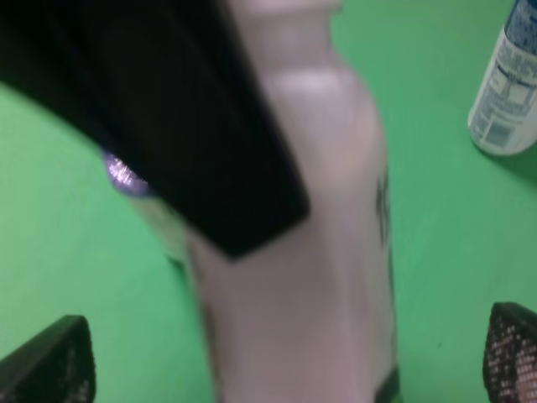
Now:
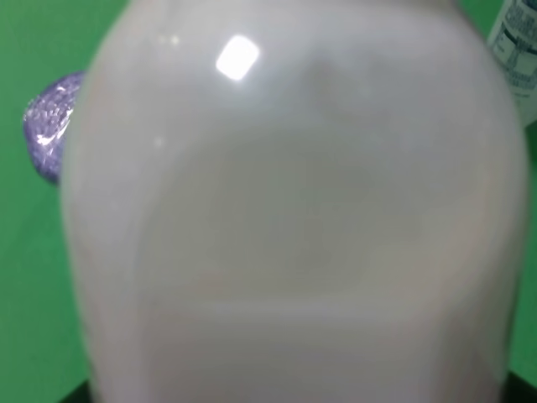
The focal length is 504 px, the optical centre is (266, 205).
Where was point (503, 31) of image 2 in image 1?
[496, 67]
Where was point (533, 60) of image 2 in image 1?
[523, 91]
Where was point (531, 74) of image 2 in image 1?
[523, 103]
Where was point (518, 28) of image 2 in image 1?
[509, 63]
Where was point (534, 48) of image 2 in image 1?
[522, 80]
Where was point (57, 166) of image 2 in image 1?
[129, 181]
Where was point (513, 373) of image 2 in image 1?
on the gripper
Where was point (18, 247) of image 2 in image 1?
[79, 259]
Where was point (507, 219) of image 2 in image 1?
[509, 230]
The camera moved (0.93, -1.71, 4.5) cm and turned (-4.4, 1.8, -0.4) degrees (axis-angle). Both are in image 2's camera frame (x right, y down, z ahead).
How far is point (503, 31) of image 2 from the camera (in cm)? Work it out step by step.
Same point in image 1: (496, 67)
Lens distortion: small
Without the rotation = (496, 67) rotated by (4.4, -1.8, 0.4) degrees = (483, 28)
Disparity in x = 483 - 503 = -20 px
Pixels from centre = 483 - 266 = 217 px
Depth = (focal length * move right - pixels from centre * move ahead) / disparity = (504 * 0.93 - 217 * 4.5) / (-20) = (468.72 - 976.5) / (-20) = -507.78 / (-20) = 25.4 cm
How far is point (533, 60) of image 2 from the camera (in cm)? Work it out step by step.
Same point in image 1: (523, 91)
Lens distortion: small
Without the rotation = (523, 91) rotated by (4.4, -1.8, 0.4) degrees = (509, 53)
Disparity in x = 509 - 533 = -24 px
Pixels from centre = 509 - 266 = 243 px
Depth = (focal length * move right - pixels from centre * move ahead) / disparity = (504 * 0.93 - 243 * 4.5) / (-24) = (468.72 - 1093.5) / (-24) = -624.78 / (-24) = 26.0 cm
